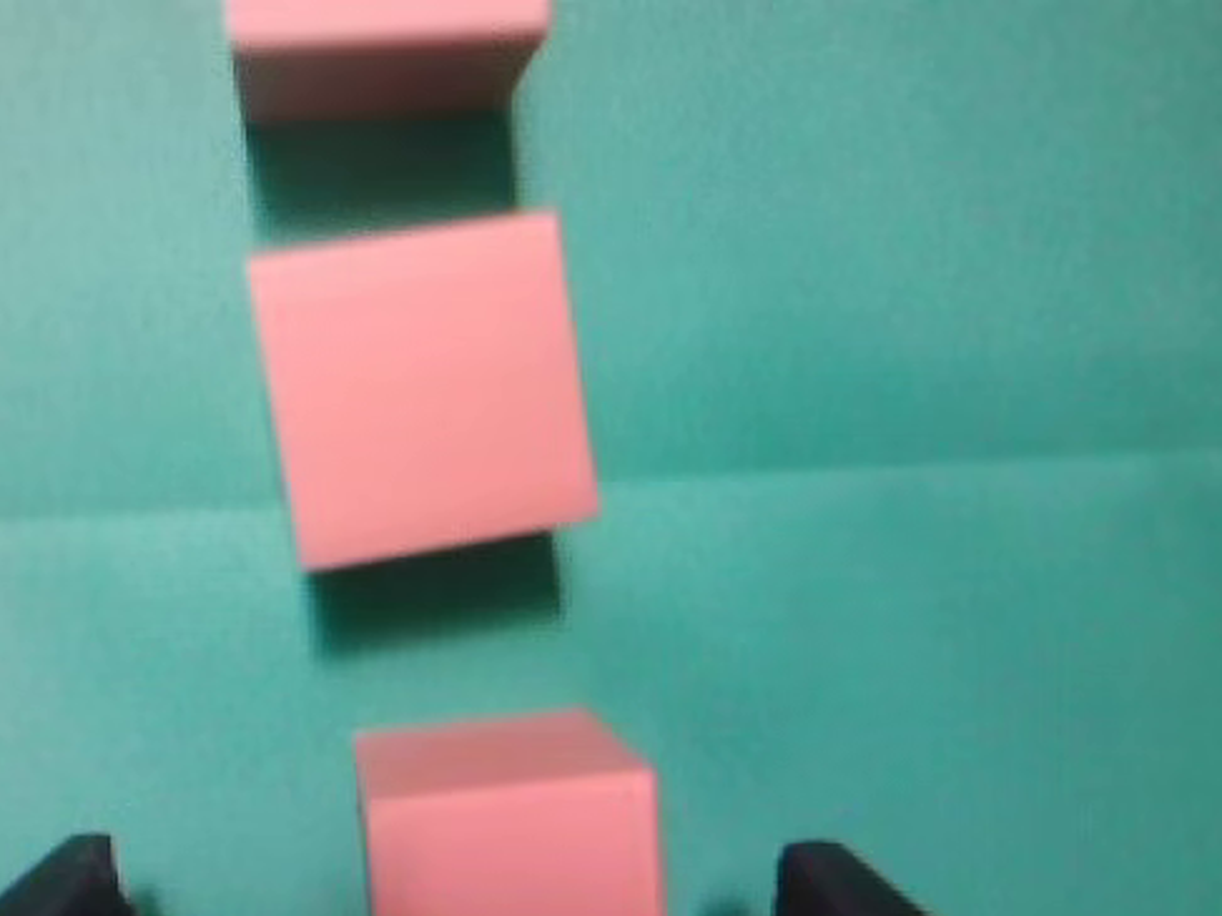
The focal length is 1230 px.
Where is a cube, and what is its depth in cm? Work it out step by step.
Location: (309, 56)
Endpoints: (234, 61), (528, 61)
Span in the image = 528 - 234 = 294 px
True span: about 2.9 cm
Distance = focal length * true span / span in the image = 1230 * 2.9 / 294 = 12.1 cm
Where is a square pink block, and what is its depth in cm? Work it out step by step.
Location: (515, 867)
Endpoints: (375, 912), (660, 881)
Span in the image = sqrt((660 - 375)^2 + (912 - 881)^2) = 287 px
True span: about 2.9 cm
Distance = focal length * true span / span in the image = 1230 * 2.9 / 287 = 12.4 cm
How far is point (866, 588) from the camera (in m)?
0.16
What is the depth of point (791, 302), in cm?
15.2
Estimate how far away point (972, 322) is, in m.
0.15
